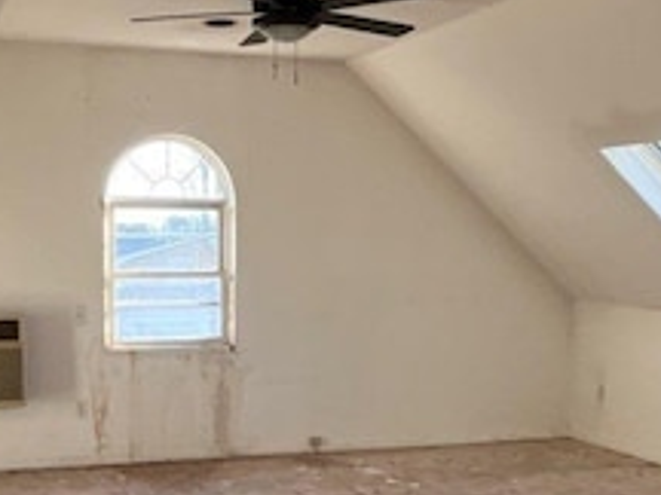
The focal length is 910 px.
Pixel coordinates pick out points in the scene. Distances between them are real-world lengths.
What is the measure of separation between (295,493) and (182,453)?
86cm

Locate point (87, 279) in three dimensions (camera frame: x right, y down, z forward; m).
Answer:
(-1.37, 0.18, 4.94)

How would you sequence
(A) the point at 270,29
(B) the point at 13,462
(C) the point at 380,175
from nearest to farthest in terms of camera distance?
(A) the point at 270,29 < (B) the point at 13,462 < (C) the point at 380,175

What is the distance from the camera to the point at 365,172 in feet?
18.6

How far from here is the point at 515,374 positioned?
20.2 feet

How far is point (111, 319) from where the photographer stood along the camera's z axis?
508 cm

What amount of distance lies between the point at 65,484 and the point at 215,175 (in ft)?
6.45

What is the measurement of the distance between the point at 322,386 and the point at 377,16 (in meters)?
2.26

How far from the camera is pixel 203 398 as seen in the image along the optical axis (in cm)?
526

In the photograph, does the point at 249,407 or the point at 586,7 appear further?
the point at 249,407

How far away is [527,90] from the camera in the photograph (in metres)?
4.65

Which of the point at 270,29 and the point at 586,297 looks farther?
the point at 586,297

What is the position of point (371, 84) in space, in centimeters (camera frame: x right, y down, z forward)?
(21, -97, 558)

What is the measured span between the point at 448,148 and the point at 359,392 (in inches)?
61.7

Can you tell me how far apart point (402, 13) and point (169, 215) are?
178 centimetres

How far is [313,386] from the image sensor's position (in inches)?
218

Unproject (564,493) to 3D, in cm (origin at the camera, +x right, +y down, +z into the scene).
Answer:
(115, 126, 496)

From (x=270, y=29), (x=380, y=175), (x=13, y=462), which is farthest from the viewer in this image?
(x=380, y=175)

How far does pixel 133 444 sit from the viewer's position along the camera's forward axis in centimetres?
507

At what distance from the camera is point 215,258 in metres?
5.36

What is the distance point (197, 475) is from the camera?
4937 mm

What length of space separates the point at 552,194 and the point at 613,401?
152 cm

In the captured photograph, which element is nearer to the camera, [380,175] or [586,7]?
[586,7]
